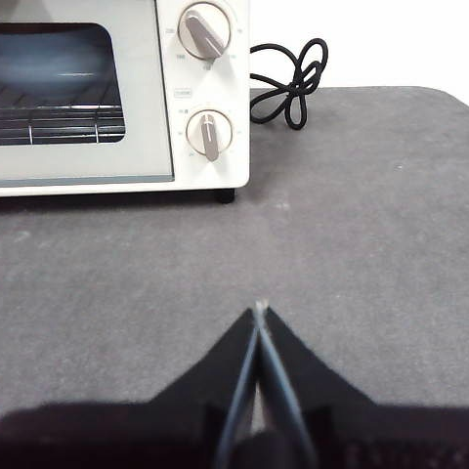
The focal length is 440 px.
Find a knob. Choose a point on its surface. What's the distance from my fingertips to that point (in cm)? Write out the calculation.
Where the fingertips would meet: at (260, 317), depth ≈ 13.4 cm
Knob: at (204, 23), depth ≈ 30.2 cm
Forward = object depth − fingertip depth = 30.2 − 13.4 = 16.8 cm
Right of the fingertips ≈ -3.8 cm
Down from the fingertips ≈ -16.9 cm
Total distance = √(forward² + right² + down²) = √(16.8² + (-3.8)² + (-16.9)²) = 24.1 cm
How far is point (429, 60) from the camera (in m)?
0.745
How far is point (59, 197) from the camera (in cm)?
41.1
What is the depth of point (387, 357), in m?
0.270
